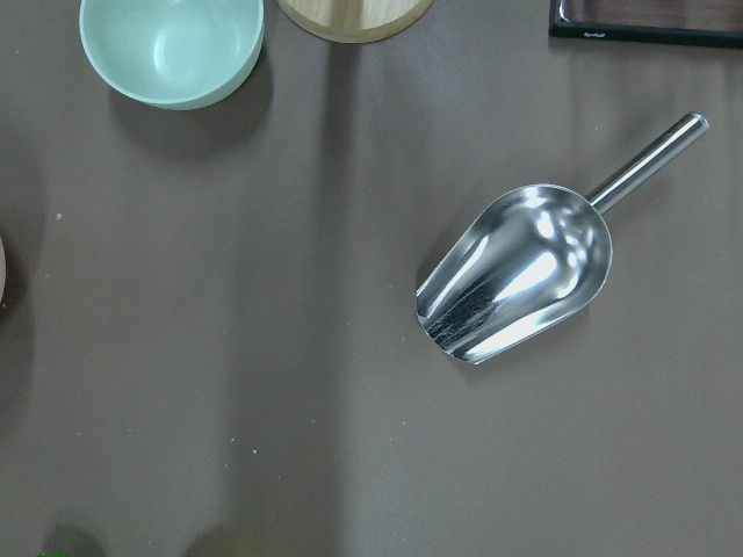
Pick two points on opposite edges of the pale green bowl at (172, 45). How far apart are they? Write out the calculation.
Actual size ≈ 12.2 cm
Opposite edges: (86, 55), (259, 55)
Apparent size = 259 − 86 = 173 px
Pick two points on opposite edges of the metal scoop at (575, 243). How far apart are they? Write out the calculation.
Actual size ≈ 8.4 cm
Opposite edges: (541, 183), (601, 288)
Apparent size = √((601 − 541)² + (288 − 183)²) = 121 px
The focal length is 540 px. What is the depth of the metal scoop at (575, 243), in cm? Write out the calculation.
Depth = focal length × actual size / apparent size = 540 × 8.4 / 121 = 37.5 cm
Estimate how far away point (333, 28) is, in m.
0.42
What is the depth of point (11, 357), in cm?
42.9
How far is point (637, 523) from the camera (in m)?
0.40
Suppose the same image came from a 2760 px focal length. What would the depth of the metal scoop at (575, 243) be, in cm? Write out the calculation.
Depth = focal length × actual size / apparent size = 2760 × 8.4 / 121 = 191.6 cm
